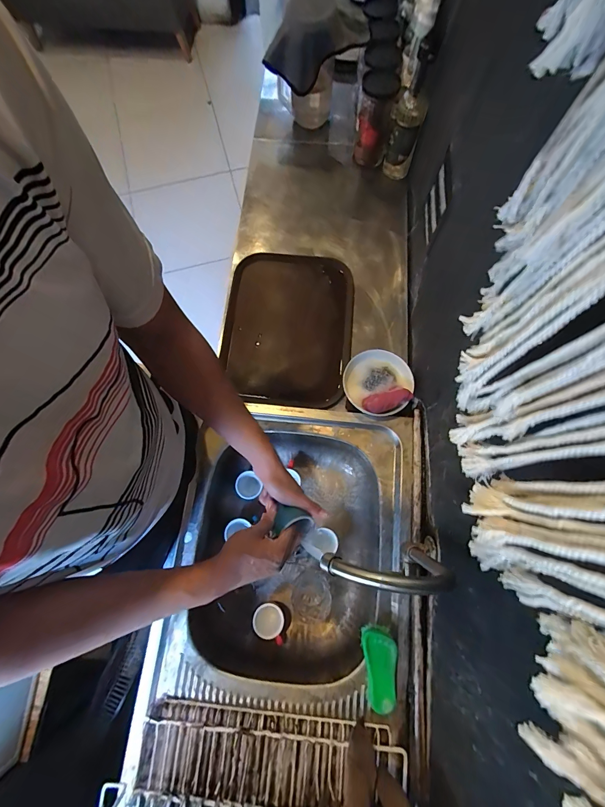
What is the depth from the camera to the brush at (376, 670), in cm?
57.8
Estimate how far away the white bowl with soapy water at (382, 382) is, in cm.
71.5
